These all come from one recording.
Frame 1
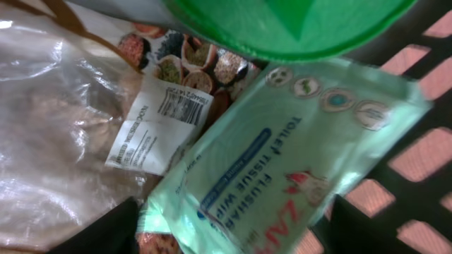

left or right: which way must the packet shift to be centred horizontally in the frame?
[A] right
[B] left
[B]

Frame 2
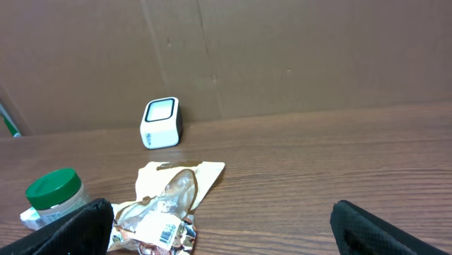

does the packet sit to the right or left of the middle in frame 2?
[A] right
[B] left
[B]

